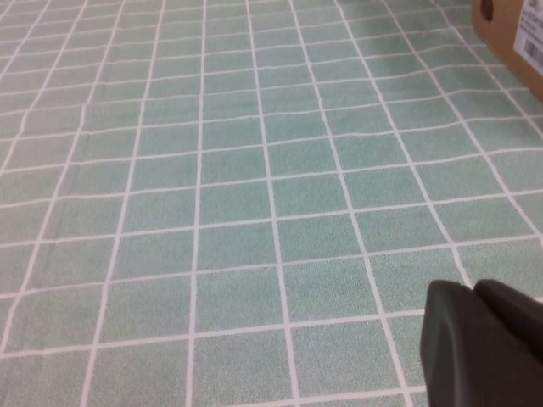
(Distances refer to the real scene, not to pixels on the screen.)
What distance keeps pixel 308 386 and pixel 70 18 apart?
504mm

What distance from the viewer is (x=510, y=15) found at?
1.309 feet

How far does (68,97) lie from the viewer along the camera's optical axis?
43.7 cm

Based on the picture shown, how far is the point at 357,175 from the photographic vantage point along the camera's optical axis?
12.96 inches

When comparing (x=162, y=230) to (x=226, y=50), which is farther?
(x=226, y=50)

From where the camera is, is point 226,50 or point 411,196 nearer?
point 411,196

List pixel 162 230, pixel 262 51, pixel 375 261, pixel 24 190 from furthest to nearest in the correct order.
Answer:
pixel 262 51
pixel 24 190
pixel 162 230
pixel 375 261

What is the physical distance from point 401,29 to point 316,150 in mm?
201

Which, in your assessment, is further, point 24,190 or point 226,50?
point 226,50

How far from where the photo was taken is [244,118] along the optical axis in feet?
1.28

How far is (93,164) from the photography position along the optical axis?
362 millimetres

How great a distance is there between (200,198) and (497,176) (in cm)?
18.5

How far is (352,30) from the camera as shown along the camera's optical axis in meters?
0.49

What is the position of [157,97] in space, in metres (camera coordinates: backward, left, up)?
(-0.425, 0.092, 0.094)

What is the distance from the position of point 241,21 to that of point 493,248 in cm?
35.8

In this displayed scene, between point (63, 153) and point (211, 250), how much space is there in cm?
15.7

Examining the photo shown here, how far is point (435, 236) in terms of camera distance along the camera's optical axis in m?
0.28

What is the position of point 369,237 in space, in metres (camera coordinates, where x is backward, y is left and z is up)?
(-0.288, -0.057, -0.015)

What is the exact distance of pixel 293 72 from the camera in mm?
438

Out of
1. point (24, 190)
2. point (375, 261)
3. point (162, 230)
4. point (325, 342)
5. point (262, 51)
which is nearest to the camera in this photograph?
point (325, 342)

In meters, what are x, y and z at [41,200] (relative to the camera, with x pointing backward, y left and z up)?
(-0.337, 0.147, 0.007)

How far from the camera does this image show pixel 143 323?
10.14 inches

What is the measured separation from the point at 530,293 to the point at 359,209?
0.328ft
